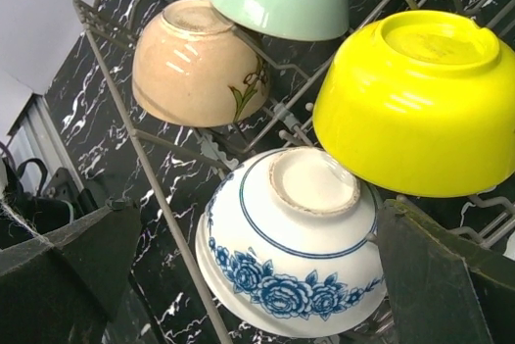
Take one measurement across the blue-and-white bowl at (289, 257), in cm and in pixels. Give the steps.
True span ≈ 9.6 cm
Edge pixels: (283, 149), (295, 336)
Apparent span = sqrt((295 - 283)^2 + (336 - 149)^2) = 187 px
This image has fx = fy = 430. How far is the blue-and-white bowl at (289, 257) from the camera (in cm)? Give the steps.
Distance from the camera = focal length * true span / apparent span = 430 * 9.6 / 187 = 22.1 cm
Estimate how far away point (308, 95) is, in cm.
40.1
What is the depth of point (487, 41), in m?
0.199
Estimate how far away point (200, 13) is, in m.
0.328
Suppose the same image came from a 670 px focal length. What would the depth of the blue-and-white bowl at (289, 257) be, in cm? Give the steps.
Distance from the camera = focal length * true span / apparent span = 670 * 9.6 / 187 = 34.4 cm
